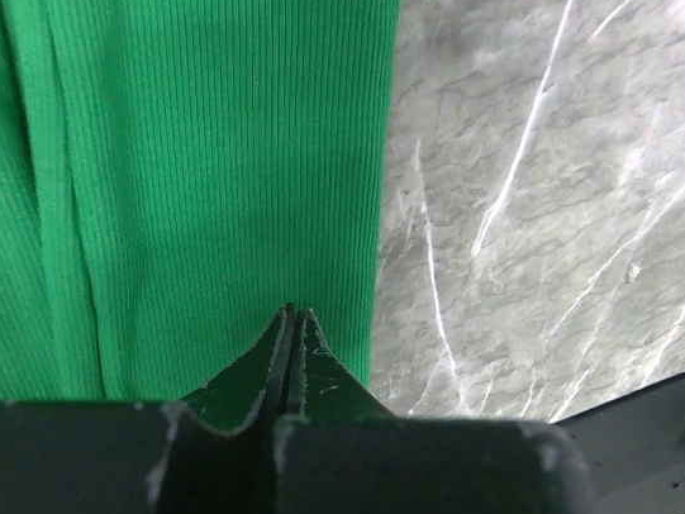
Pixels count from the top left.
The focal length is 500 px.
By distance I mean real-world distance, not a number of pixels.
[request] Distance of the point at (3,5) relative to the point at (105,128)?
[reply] approx 3.1 cm
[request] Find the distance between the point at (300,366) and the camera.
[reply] Approximately 9.8 cm.
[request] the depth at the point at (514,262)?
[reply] That's 18.6 cm.
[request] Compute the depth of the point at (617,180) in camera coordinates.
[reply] The point at (617,180) sits about 18.8 cm away.
